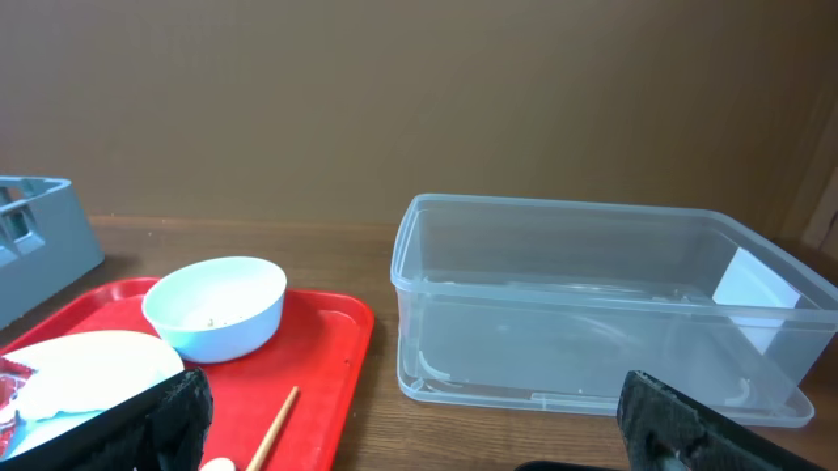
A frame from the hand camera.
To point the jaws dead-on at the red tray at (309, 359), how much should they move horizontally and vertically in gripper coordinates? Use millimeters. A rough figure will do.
Shift 93 mm left and 179 mm down.
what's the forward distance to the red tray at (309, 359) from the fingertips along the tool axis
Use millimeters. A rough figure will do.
That'd be 217 mm.
